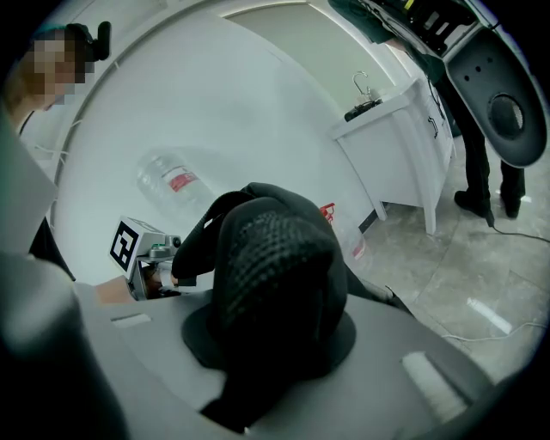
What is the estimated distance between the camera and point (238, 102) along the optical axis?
612mm

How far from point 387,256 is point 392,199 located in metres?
0.392

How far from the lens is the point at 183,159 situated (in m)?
0.612

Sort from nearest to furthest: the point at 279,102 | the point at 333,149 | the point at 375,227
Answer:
the point at 279,102, the point at 333,149, the point at 375,227

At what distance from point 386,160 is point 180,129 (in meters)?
1.203

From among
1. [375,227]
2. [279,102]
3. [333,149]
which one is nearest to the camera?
[279,102]

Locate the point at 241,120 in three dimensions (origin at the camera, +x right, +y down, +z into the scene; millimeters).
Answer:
(-190, -566, 640)

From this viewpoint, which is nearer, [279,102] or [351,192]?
[279,102]

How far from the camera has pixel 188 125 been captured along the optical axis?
585 millimetres

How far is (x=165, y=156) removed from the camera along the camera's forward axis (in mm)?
518

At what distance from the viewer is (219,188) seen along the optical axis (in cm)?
68.9

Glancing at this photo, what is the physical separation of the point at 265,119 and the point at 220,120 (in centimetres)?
26.2

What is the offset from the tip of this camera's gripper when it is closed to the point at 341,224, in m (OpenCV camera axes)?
(0.403, -0.015, 0.604)

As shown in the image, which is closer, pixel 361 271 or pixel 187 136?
pixel 187 136

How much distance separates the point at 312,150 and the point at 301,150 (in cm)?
7.6

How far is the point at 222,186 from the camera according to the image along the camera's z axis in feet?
2.268

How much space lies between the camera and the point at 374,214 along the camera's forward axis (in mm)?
938

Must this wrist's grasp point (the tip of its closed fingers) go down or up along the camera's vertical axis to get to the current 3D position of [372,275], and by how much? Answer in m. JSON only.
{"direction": "down", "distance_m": 0.331}

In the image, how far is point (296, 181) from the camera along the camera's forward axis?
2.509ft

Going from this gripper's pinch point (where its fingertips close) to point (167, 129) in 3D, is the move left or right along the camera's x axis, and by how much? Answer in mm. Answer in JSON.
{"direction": "left", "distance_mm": 636}

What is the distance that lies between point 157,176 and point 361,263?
1.300 m

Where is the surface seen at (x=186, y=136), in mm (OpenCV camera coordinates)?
(-509, -476, 596)

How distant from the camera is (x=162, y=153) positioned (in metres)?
0.532

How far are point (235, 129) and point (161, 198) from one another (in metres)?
0.539

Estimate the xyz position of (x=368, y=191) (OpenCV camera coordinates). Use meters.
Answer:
(0.723, -0.207, 0.860)

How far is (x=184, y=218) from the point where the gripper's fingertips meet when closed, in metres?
0.621
